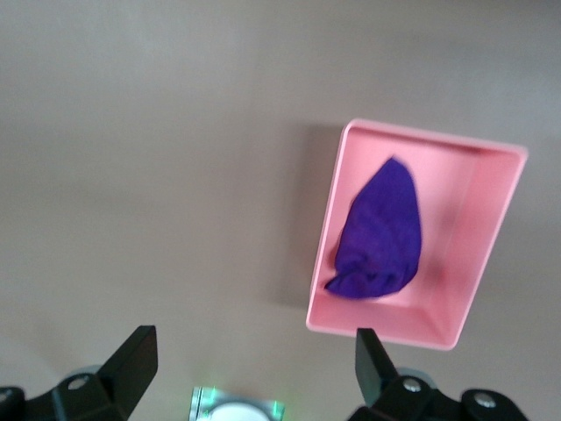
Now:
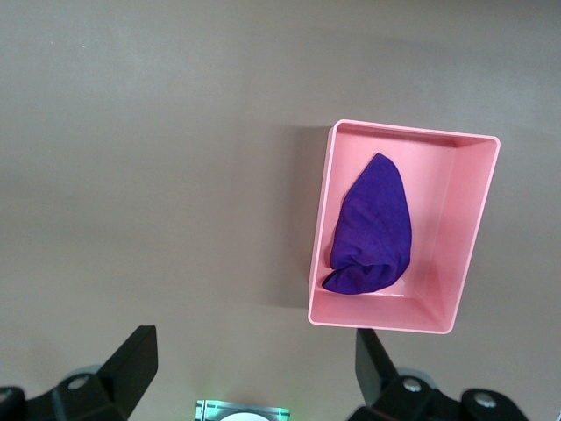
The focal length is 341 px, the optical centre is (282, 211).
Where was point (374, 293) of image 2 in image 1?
[378, 301]
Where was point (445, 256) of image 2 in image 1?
[456, 269]
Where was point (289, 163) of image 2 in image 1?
[298, 161]
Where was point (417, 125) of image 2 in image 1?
[437, 129]
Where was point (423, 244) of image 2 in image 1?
[434, 253]
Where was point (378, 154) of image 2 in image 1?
[392, 158]
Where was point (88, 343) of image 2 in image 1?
[91, 325]
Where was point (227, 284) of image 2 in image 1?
[228, 279]
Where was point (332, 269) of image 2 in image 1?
[336, 273]
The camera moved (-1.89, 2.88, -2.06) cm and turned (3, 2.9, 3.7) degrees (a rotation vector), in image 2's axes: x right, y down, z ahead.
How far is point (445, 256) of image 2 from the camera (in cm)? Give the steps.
In image 1: (456, 269)
Lens distortion: small
Without the rotation = (456, 269) rotated by (-3, -2.9, -3.7) degrees = (440, 275)
Parallax in y = 275 - 256 = 19 px
Pixels from centre = 275 - 211 = 64 px
Depth = (focal length * move down - pixels from centre * move ahead) / parallax = (341 * 2.88 - 64 * (-2.06)) / 19 = (982.08 - (-131.84)) / 19 = 1113.92 / 19 = 58.6 cm
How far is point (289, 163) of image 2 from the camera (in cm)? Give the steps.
In image 1: (298, 161)
Lens distortion: small
Without the rotation = (298, 161) rotated by (-3, -2.9, -3.7) degrees = (278, 179)
Parallax in y = 179 - 163 = 16 px
Pixels from centre = 179 - 211 = -32 px
Depth = (focal length * move down - pixels from centre * move ahead) / parallax = (341 * 2.88 - (-32) * (-2.06)) / 16 = (982.08 - 65.92) / 16 = 916.16 / 16 = 57.3 cm
